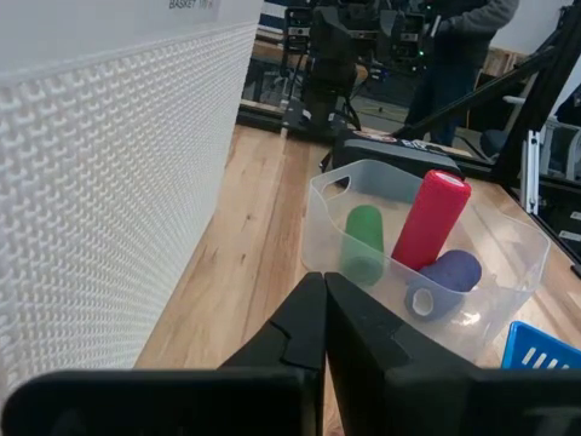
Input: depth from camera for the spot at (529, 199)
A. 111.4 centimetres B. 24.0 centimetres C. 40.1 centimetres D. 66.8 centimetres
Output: D
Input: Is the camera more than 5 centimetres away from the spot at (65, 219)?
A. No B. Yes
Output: B
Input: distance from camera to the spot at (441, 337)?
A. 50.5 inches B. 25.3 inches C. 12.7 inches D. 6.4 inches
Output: C
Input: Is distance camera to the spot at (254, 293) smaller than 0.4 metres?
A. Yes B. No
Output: A
